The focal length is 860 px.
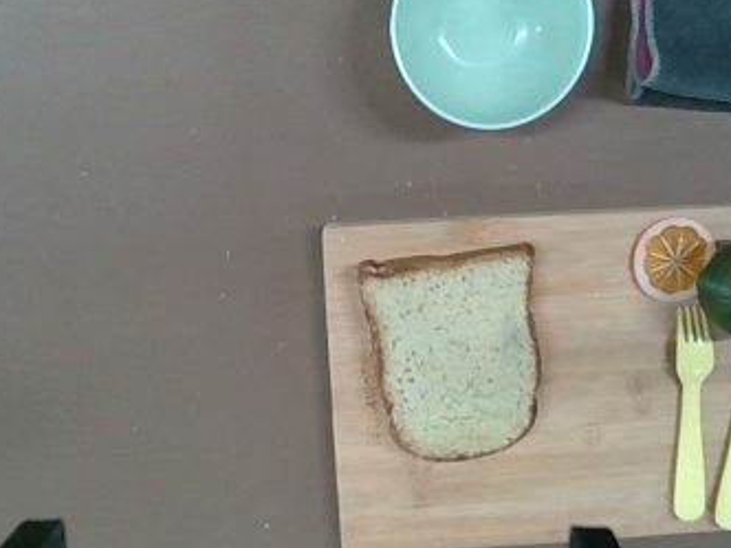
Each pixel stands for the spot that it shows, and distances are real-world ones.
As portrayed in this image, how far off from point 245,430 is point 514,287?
212 millimetres

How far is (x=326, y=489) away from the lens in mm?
617

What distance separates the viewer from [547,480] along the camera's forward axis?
0.60 metres

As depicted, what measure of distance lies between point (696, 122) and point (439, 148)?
0.17 metres

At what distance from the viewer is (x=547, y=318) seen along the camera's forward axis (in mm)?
575

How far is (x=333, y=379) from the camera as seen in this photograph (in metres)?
0.58

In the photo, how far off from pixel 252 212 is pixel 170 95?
92 mm

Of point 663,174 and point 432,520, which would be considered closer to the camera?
point 663,174

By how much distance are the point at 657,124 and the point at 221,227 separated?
29.8 centimetres

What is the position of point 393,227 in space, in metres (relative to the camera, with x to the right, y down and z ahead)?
(0.018, -0.031, 0.562)

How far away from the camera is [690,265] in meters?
0.56

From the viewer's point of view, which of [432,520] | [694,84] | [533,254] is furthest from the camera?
[432,520]

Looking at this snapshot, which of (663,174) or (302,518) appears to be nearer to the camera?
(663,174)

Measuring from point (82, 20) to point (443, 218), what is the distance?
0.872 ft

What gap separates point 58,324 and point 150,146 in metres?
0.14

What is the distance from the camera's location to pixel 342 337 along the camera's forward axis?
57.8cm

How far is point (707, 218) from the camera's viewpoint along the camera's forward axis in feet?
1.84

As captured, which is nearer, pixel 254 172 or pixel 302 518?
pixel 254 172

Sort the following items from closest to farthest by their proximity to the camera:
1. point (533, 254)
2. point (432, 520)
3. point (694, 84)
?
1. point (694, 84)
2. point (533, 254)
3. point (432, 520)

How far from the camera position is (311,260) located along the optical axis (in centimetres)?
57.8

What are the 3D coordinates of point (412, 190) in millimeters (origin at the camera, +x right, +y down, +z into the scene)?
(32, -56, 567)

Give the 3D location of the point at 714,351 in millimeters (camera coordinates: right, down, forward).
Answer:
(238, 52, 577)

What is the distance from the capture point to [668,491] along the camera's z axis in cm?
60.7
